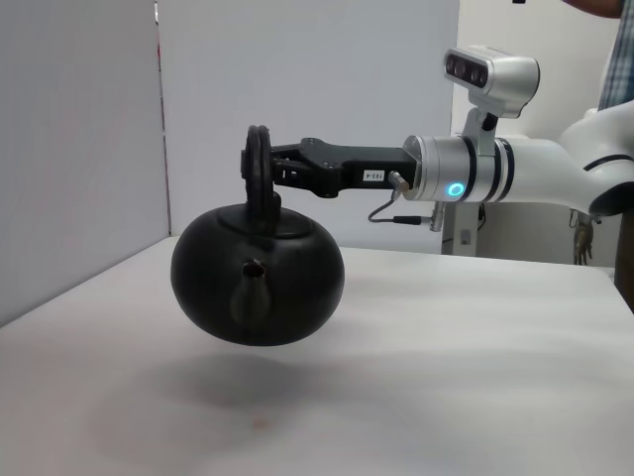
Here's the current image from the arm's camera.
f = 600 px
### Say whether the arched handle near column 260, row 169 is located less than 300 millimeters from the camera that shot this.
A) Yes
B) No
B

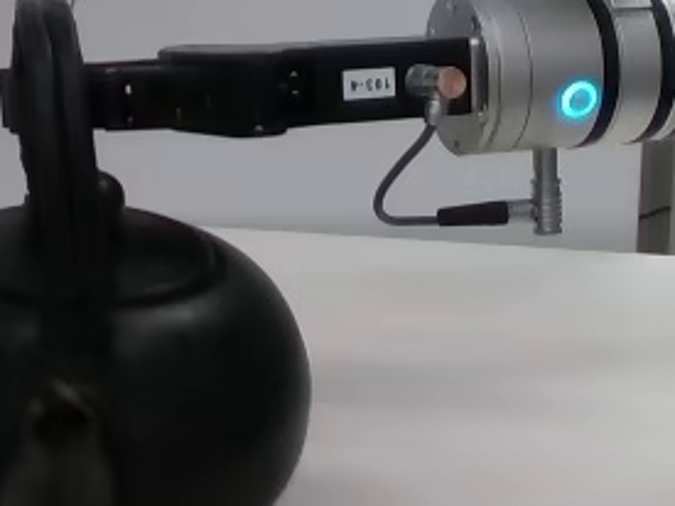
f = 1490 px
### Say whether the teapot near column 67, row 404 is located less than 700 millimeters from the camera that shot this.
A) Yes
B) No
A

